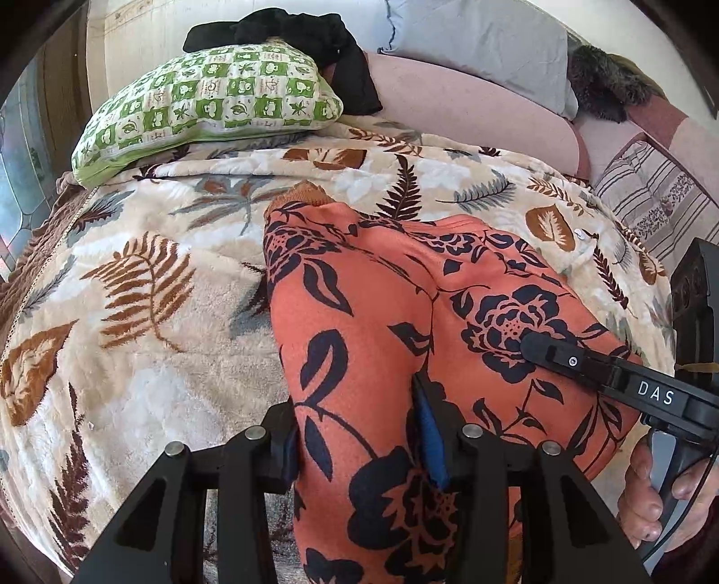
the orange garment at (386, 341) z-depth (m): 0.108
